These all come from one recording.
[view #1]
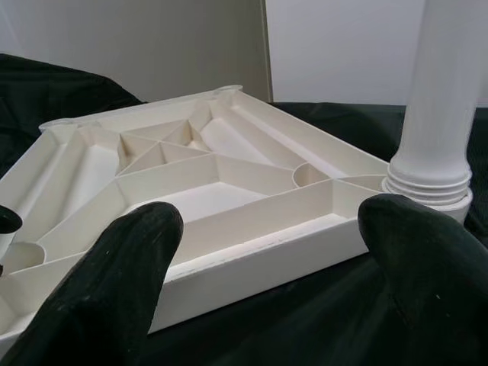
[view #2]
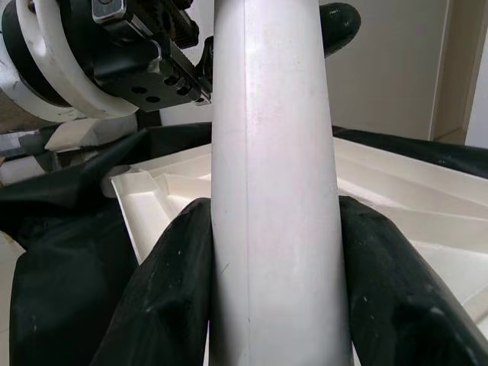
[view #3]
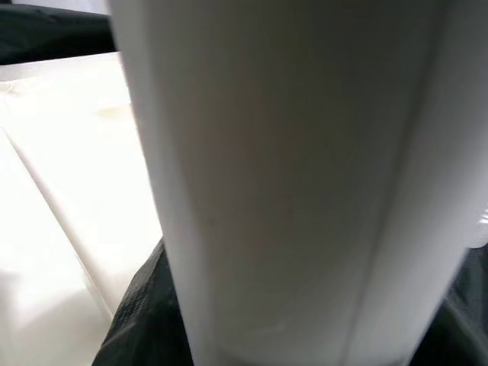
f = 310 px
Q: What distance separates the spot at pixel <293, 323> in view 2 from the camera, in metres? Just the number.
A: 0.06
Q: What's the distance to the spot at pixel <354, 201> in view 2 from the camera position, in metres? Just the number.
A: 0.08
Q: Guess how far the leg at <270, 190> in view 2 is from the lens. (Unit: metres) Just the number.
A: 0.07
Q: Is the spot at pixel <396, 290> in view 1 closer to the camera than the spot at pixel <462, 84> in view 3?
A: No
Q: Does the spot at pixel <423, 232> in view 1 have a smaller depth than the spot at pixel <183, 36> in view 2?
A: Yes
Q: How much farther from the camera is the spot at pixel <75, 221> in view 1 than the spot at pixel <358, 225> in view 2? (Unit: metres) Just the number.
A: 0.13
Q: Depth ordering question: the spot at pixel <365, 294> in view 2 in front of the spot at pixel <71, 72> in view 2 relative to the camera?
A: Yes
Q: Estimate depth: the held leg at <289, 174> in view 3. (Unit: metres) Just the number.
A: 0.05
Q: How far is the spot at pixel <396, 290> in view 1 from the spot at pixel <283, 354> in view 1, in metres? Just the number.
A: 0.08
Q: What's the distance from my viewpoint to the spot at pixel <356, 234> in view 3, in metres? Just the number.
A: 0.05
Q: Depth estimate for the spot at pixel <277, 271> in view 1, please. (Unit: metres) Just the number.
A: 0.17
